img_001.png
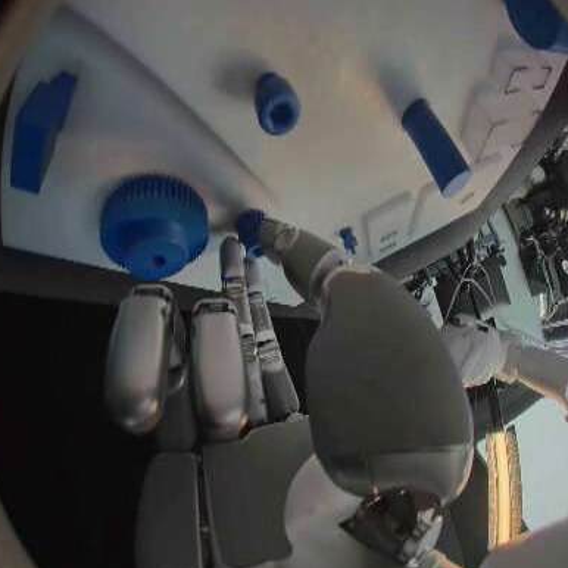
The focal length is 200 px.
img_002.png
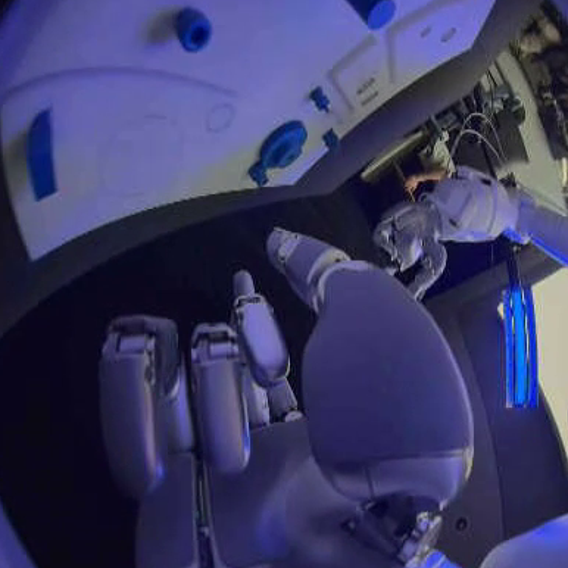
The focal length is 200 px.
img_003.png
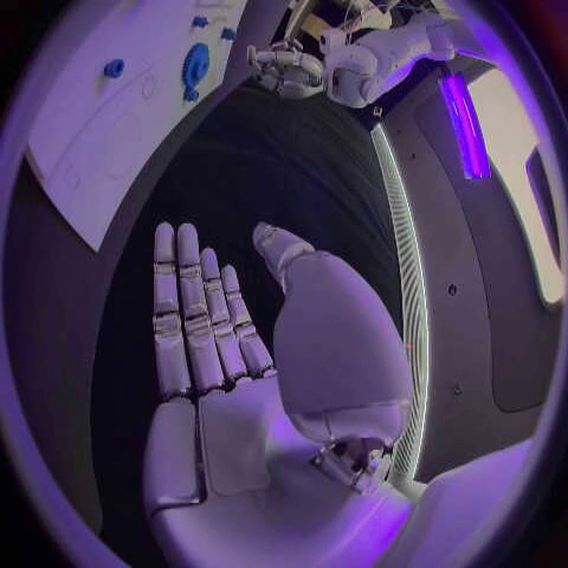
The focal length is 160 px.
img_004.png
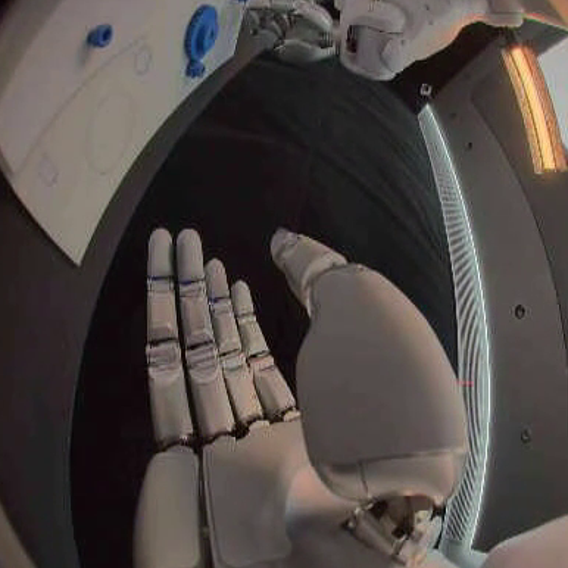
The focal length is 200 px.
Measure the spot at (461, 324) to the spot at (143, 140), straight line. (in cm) Best guess: 151.0 centimetres.
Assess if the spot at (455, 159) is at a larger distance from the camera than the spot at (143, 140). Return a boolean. true
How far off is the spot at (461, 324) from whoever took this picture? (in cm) The depth is 92.5 centimetres.
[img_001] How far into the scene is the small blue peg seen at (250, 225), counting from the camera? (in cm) 12.5 centimetres or so.
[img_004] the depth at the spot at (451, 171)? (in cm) Looks like 142.4 centimetres.
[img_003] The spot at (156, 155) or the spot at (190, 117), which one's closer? The spot at (156, 155) is closest.
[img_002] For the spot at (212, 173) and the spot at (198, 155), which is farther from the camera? That's the spot at (212, 173).
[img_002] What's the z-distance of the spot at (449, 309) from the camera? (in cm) The spot at (449, 309) sits about 208.3 centimetres away.
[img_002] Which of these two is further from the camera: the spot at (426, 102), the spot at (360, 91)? The spot at (426, 102).
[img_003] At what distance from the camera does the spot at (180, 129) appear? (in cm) It's about 21.2 centimetres away.
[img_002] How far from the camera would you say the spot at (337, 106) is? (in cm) 21.0 centimetres.
